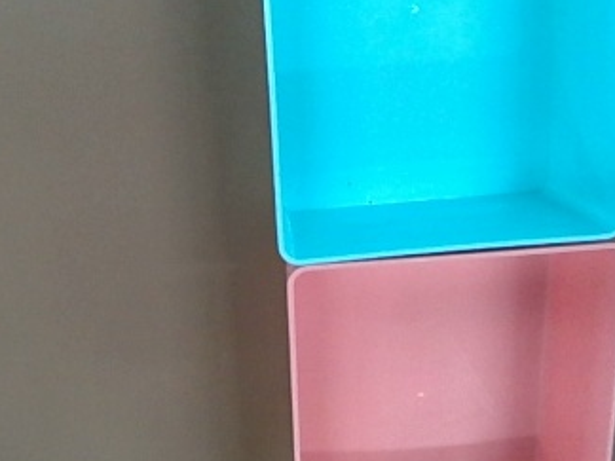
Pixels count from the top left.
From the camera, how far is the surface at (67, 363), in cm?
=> 62.0 cm or so.
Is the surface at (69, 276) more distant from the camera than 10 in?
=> Yes
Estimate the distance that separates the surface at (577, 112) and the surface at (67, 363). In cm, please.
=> Best guess: 45.8 cm.
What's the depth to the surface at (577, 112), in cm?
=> Its depth is about 57.7 cm.
